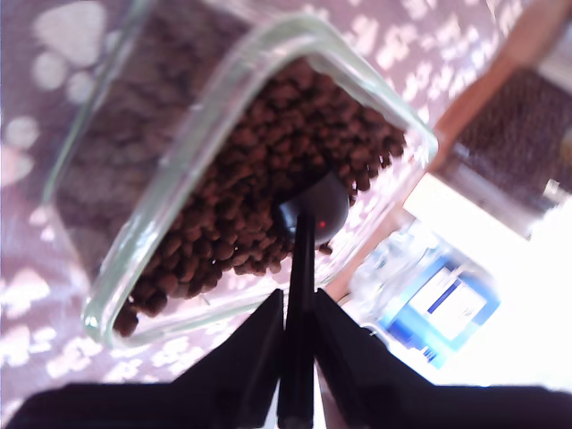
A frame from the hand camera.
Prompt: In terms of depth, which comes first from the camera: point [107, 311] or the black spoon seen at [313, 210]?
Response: point [107, 311]

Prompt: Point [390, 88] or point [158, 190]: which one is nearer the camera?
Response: point [158, 190]

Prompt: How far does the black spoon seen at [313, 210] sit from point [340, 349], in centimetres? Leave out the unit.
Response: 9.9

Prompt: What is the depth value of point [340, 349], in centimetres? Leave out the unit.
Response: 9.1

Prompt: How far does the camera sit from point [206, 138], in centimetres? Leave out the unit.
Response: 9.5

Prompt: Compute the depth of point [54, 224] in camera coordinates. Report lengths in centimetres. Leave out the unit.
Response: 15.6

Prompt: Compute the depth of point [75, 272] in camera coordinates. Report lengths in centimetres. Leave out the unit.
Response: 18.5

